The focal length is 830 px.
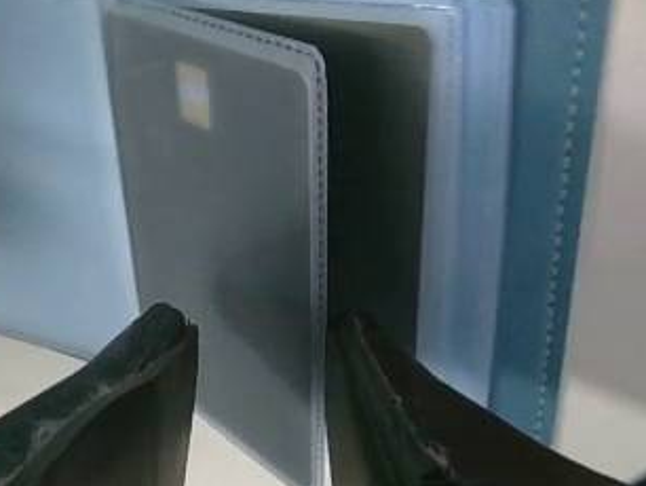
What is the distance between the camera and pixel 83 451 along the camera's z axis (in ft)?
0.255

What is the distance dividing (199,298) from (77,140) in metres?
0.042

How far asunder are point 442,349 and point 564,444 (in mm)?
33

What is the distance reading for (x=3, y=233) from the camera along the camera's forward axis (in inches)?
7.58

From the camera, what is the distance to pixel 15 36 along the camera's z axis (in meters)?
0.164

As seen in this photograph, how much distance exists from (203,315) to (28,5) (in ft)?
0.236

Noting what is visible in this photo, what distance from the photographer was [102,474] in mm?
75

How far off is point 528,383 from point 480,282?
0.025 metres

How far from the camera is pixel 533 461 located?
7.8cm

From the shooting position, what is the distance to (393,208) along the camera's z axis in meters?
0.147

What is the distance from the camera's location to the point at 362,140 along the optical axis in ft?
0.470

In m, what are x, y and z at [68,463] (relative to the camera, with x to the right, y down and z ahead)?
(-0.023, 0.020, 0.074)

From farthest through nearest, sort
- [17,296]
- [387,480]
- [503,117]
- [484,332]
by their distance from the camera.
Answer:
[17,296] > [484,332] > [503,117] > [387,480]

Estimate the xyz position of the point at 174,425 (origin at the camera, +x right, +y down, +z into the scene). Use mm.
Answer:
(-22, 27, 122)

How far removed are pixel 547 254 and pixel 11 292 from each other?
129 mm

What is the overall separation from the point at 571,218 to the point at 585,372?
0.033m

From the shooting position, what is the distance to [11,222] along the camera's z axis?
7.46 inches

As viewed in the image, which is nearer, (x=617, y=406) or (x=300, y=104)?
(x=300, y=104)

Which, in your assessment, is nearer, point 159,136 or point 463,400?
point 463,400

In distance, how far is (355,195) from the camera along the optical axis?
0.488 feet

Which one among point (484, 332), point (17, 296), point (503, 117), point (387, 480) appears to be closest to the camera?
point (387, 480)

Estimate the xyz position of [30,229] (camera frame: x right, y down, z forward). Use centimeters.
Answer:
(-6.8, -0.3, 18.8)
